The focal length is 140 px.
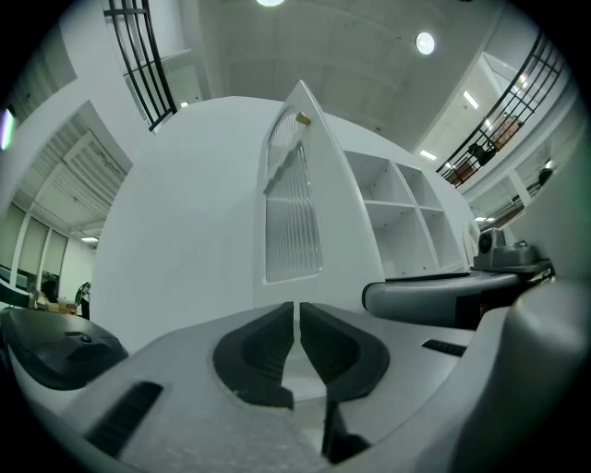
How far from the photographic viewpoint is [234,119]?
1.059m

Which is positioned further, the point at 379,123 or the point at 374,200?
the point at 379,123

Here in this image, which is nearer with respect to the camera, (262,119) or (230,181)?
(230,181)

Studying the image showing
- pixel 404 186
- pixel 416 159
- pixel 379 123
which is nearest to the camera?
pixel 404 186

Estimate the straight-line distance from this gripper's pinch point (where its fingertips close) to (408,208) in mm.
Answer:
676

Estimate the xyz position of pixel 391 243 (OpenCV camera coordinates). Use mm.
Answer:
(525, 45, 667)

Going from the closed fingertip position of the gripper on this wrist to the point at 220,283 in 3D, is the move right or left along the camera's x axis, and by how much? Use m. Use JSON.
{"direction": "left", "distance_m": 0.328}

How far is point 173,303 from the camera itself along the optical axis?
1.556 ft

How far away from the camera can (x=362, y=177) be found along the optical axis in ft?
2.527

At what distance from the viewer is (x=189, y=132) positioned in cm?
94.6

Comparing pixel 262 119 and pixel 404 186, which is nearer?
pixel 404 186

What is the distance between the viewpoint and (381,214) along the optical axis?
56.8 centimetres

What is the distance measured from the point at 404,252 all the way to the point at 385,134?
5.148 m

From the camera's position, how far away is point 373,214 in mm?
565

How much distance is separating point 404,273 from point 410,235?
0.198 metres

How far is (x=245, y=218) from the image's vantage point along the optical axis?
669mm

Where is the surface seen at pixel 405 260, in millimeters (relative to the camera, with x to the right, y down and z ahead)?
(545, 128, 575)

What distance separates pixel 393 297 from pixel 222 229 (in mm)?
699

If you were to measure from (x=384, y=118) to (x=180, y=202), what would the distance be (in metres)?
5.515

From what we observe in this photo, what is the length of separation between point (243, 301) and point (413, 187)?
1.176 meters

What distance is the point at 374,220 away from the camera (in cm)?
61.6

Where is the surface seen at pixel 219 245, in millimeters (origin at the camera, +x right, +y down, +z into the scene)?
(-351, 47, 602)

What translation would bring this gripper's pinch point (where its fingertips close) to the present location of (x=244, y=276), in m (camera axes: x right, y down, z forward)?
(-0.224, 0.125, 0.454)

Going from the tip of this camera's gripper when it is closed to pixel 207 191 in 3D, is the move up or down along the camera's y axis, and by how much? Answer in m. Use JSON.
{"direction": "up", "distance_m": 0.303}

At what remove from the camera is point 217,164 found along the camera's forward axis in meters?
0.792

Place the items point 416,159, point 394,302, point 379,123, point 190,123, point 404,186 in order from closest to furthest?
point 394,302, point 404,186, point 190,123, point 416,159, point 379,123

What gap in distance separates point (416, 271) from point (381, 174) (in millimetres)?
562
